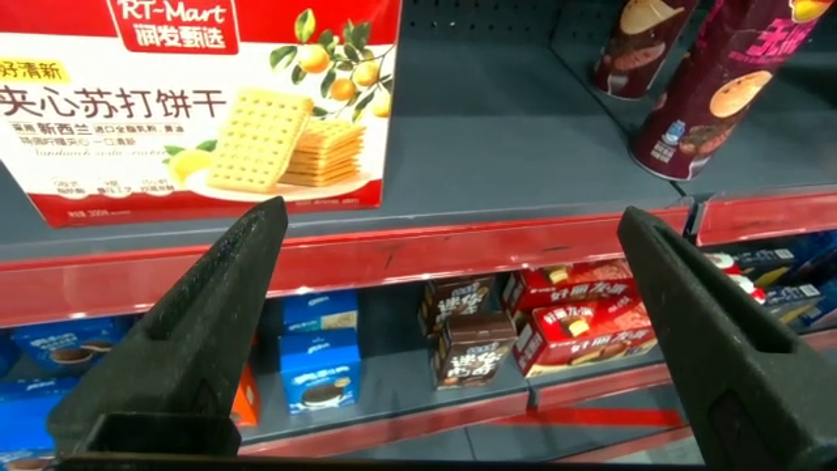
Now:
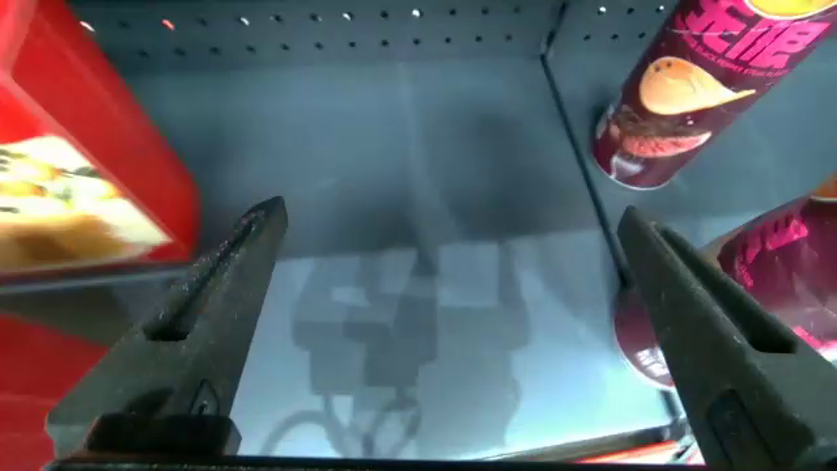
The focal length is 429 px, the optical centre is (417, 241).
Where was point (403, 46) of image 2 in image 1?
[464, 32]
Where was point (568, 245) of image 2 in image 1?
[593, 125]
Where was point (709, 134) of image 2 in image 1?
[664, 44]
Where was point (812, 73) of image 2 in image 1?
hidden
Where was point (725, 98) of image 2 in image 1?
[670, 14]
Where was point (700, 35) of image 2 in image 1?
out of view
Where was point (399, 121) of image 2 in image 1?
[470, 68]
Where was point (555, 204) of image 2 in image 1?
[579, 107]
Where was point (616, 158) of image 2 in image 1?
[610, 77]
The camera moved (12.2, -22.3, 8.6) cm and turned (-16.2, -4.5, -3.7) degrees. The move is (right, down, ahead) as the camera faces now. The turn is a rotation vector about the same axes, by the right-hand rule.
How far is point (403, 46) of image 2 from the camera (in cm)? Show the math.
In image 1: (464, 32)
Lens distortion: small
Without the rotation = (464, 32) rotated by (16.2, 4.5, 3.7) degrees = (534, -147)
Parallax in y = -147 - 46 = -193 px
Pixels from centre = -147 - 241 = -388 px
Depth = (focal length * move down - pixels from centre * move ahead) / parallax = (429 * (-22.3) - (-388) * 8.6) / (-193) = (-9566.7 - (-3336.8)) / (-193) = -6229.9 / (-193) = 32.3 cm
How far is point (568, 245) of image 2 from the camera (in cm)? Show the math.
In image 1: (593, 125)
Lens distortion: small
Without the rotation = (593, 125) rotated by (16.2, 4.5, 3.7) degrees = (673, -13)
Parallax in y = -13 - 245 = -258 px
Pixels from centre = -13 - 241 = -254 px
Depth = (focal length * move down - pixels from centre * move ahead) / parallax = (429 * (-22.3) - (-254) * 8.6) / (-258) = (-9566.7 - (-2184.4)) / (-258) = -7382.3 / (-258) = 28.6 cm
